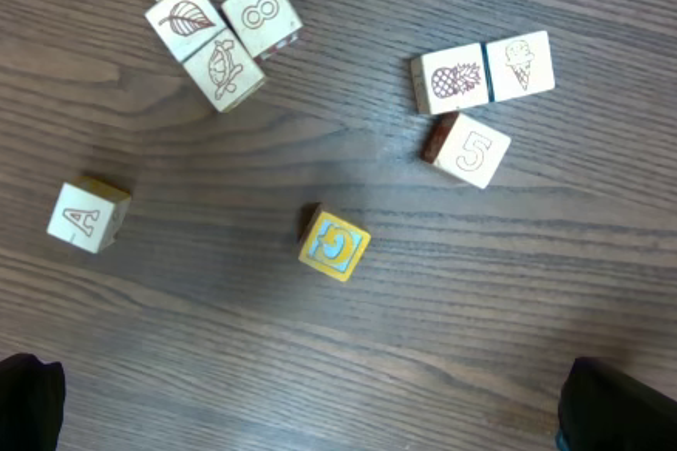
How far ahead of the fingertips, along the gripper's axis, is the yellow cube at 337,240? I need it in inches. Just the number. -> 6.3
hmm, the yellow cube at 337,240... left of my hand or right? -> right
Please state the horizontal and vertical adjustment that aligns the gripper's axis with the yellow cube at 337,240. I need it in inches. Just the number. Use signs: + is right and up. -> [0.9, -2.3]
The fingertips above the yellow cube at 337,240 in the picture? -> no
